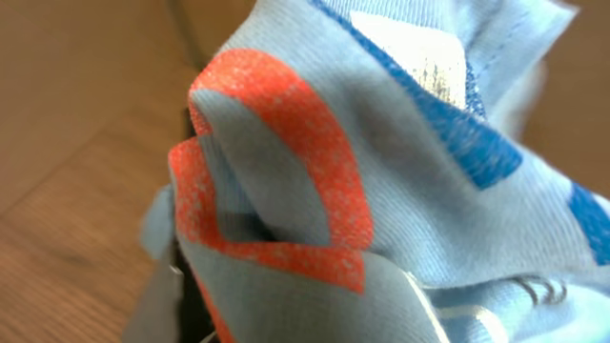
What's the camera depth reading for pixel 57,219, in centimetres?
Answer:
31.1
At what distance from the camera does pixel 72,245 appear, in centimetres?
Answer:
30.1
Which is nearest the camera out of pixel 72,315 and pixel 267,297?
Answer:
pixel 267,297
